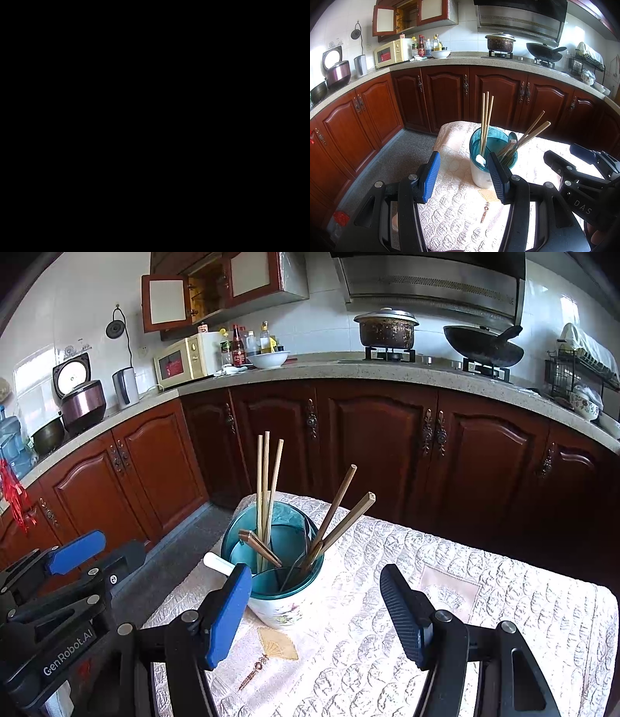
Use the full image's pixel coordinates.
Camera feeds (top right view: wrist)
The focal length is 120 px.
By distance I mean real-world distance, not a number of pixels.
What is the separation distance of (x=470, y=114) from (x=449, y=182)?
2.291 ft

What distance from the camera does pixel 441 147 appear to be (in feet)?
1.375

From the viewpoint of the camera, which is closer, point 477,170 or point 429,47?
point 477,170

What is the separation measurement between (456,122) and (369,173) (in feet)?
3.572

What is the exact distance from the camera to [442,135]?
1.613ft

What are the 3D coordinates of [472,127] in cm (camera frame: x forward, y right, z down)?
(46.5, 3.5, 0.0)

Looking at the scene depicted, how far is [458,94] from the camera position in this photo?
0.890 meters

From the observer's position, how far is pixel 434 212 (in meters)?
0.243

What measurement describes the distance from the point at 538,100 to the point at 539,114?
0.361ft

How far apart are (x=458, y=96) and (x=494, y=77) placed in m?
0.307

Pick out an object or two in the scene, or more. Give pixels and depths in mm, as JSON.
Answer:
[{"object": "small cloth-covered table", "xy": [457, 217], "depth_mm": 238}, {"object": "microwave", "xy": [391, 52], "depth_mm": 965}, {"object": "white spoon", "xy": [480, 160], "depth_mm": 269}, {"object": "teal insert", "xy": [475, 149], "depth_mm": 296}, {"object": "pot", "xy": [500, 42], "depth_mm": 702}, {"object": "wok", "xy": [544, 51], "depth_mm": 601}]

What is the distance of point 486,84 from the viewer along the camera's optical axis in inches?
30.73

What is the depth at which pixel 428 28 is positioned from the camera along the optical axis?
3.300ft

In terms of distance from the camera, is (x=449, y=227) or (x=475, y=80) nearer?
(x=449, y=227)

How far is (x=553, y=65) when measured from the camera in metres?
0.727

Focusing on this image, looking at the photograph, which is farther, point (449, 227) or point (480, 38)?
point (480, 38)

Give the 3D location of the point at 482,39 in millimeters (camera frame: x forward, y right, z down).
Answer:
(1022, 209, -944)

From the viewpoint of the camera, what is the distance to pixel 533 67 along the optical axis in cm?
58.9
